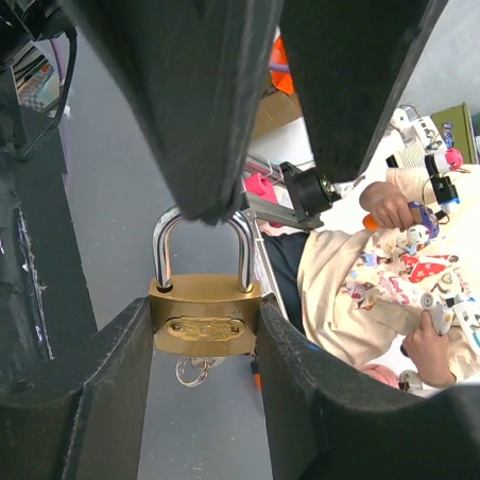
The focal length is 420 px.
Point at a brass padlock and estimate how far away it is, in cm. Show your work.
Pixel: (206, 313)
Opposite edges: (153, 280), (260, 287)
Size in the image = sqrt((260 - 153)^2 + (287 - 280)^2) = 107 px
True size ≈ 3.5 cm
Distance from the camera = focal length * true size / size in the image = 420 * 3.5 / 107 = 13.7 cm
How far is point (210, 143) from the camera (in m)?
0.073
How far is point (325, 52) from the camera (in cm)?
11.2
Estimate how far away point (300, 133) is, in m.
2.236
